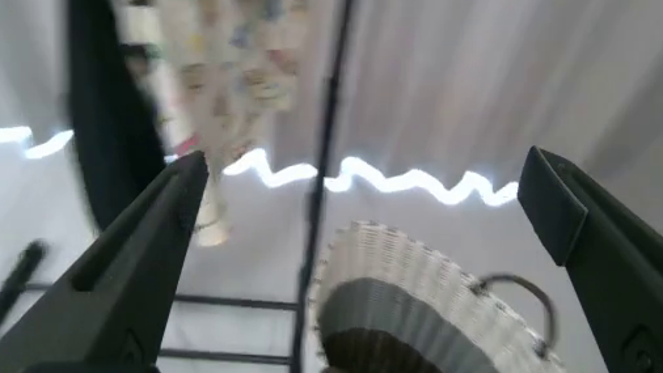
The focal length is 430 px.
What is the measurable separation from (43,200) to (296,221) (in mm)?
754

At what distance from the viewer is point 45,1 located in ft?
3.63

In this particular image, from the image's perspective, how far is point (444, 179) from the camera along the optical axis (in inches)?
60.27

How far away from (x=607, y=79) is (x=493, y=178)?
47.8 cm

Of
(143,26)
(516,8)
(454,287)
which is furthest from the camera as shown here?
(516,8)

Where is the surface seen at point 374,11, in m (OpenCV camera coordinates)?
(0.111, -0.456, 1.086)

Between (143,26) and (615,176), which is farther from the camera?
(615,176)

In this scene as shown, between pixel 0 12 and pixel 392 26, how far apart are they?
3.495 feet

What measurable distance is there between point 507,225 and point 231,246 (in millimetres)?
912

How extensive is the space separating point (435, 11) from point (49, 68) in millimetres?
1157

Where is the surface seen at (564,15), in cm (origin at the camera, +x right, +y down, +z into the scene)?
(59.5, -43.9, 106.0)

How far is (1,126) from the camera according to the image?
1383mm

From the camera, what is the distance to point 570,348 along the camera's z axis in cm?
118.7

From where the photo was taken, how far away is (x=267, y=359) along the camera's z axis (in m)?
1.06

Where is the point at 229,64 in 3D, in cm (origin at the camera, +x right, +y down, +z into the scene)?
(-14.6, -17.6, 60.9)

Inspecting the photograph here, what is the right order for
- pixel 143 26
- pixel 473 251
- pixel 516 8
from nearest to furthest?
1. pixel 143 26
2. pixel 516 8
3. pixel 473 251

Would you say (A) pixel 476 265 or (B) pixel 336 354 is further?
(A) pixel 476 265

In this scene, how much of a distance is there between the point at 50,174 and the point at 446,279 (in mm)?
1220

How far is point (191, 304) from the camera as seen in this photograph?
113.6cm

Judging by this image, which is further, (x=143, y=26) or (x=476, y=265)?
(x=476, y=265)

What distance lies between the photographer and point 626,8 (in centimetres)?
103.7

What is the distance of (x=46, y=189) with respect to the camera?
1281mm

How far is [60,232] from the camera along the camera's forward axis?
3.946 feet
